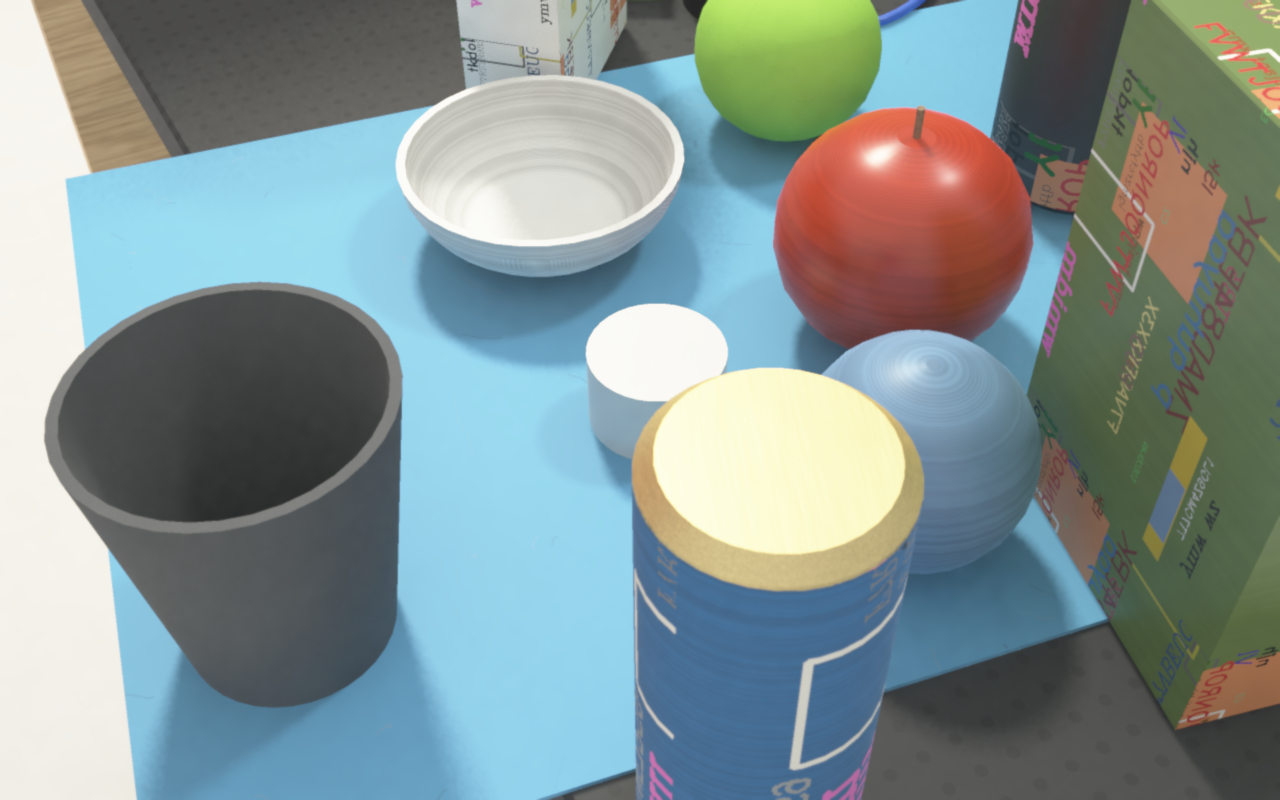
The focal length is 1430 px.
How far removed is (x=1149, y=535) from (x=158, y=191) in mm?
370

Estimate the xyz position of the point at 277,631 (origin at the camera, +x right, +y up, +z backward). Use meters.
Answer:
(-0.087, -0.056, -0.345)

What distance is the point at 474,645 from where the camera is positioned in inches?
15.35

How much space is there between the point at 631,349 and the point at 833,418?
0.570 ft

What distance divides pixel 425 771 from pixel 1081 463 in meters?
0.194

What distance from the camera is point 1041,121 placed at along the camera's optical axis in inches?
19.46

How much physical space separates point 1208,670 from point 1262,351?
3.56 inches

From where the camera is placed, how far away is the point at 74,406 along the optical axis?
1.111 feet

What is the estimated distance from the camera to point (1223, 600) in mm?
336

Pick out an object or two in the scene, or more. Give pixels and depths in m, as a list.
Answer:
- cup (240, 445): 0.388 m
- cap (646, 367): 0.427 m

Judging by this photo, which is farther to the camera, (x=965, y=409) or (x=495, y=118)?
(x=495, y=118)

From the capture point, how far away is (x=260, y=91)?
1.909 ft

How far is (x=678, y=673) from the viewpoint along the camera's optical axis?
272 millimetres

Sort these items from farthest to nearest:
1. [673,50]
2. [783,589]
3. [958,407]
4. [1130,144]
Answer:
[673,50] → [958,407] → [1130,144] → [783,589]

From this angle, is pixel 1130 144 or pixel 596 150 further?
pixel 596 150

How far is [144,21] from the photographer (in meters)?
0.620

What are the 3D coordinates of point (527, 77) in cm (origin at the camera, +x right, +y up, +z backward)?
(-4.1, 11.9, -52.7)

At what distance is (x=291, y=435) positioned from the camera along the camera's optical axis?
389 mm
